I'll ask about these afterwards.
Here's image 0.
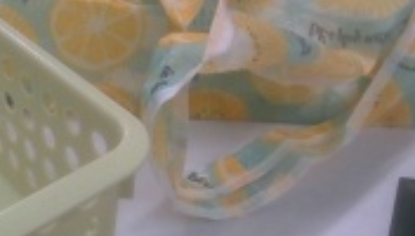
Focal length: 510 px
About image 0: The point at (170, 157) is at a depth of 22.1 cm.
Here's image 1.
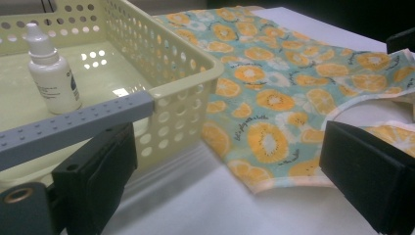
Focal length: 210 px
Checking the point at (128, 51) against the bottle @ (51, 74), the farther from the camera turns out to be the point at (128, 51).
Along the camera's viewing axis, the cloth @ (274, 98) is 26.6 cm out.
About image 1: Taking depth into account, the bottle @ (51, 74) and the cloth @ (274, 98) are 23.6 cm apart.
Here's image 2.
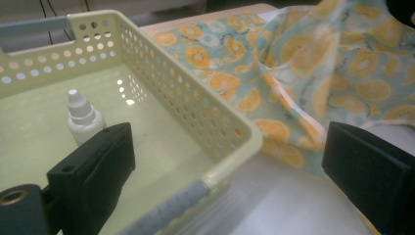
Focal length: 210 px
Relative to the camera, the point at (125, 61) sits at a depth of 34.0 cm.
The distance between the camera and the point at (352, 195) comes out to 7.7 cm.
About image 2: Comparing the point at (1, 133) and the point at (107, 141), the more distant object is the point at (1, 133).
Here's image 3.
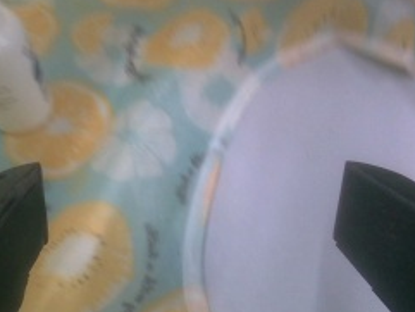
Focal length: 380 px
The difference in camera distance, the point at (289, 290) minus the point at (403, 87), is -5.5 cm.
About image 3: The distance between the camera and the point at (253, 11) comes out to 20.5 cm.
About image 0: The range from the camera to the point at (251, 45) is 23.6 cm.
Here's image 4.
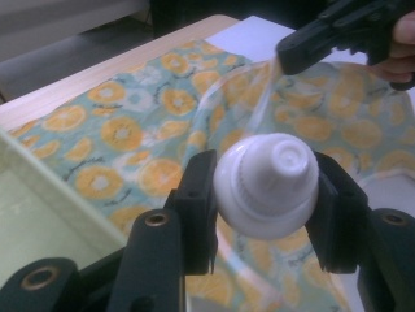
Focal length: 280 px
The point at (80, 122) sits 34.1 cm from the camera.
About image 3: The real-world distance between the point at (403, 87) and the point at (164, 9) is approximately 13.1 cm.
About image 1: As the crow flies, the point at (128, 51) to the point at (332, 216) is 29.9 cm.
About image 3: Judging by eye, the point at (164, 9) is 20.8 cm from the camera.
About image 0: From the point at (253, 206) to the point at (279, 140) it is 4.9 cm.
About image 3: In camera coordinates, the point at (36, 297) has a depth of 12.3 cm.
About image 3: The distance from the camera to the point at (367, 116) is 19.2 cm.
